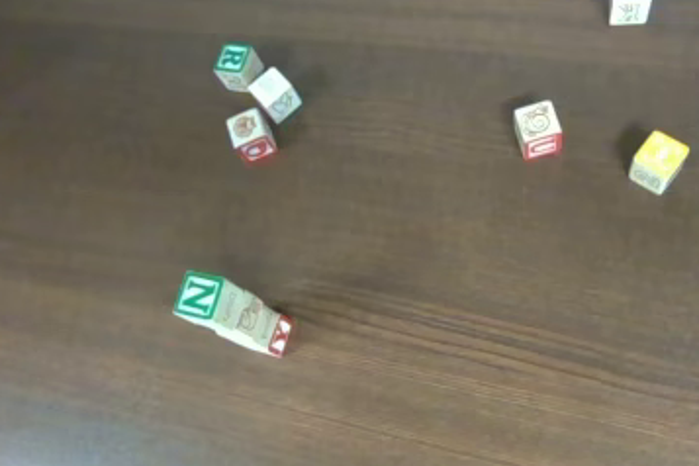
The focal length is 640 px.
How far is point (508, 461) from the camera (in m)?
0.46
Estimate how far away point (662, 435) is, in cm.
44.3
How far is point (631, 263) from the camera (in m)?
0.48
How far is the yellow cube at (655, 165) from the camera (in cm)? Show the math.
Actual span ≈ 3.8 cm
Endpoints: (645, 185), (670, 139)
Span in pixels = √((670 − 645)² + (185 − 139)²) = 52 px
Depth = focal length × actual span / span in pixels = 640 × 3.8 / 52 = 46.8 cm
